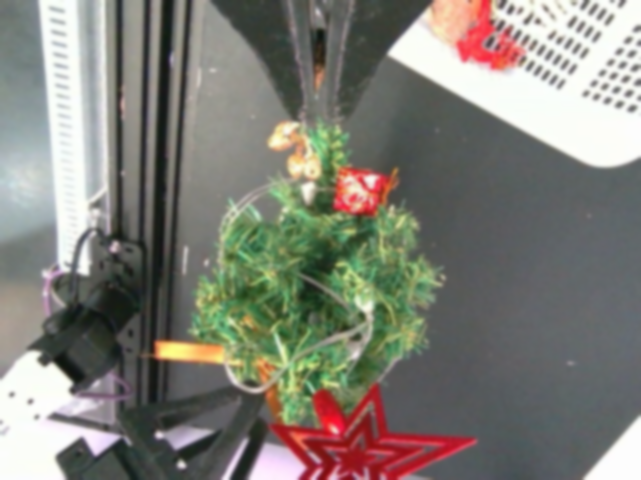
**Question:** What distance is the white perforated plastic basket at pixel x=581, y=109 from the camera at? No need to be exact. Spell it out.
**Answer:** Thirty-seven centimetres.

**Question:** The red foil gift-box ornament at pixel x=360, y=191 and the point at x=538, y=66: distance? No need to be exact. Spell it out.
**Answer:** Twenty-five centimetres.

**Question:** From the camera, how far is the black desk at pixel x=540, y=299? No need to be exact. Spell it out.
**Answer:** Fifty-one centimetres.

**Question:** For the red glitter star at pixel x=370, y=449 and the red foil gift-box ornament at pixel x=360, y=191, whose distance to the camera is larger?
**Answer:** The red foil gift-box ornament.

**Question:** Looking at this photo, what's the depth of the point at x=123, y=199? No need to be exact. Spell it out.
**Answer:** Fifty centimetres.

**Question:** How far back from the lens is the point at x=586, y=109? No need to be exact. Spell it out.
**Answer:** Thirty-seven centimetres.

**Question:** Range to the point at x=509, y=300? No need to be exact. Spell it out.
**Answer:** Fifty-one centimetres.

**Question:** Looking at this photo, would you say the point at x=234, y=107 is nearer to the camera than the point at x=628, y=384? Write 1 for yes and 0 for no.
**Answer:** 1

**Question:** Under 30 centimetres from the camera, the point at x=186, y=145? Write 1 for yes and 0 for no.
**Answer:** 0

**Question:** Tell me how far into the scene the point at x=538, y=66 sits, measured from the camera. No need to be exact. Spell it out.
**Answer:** Thirty-nine centimetres.

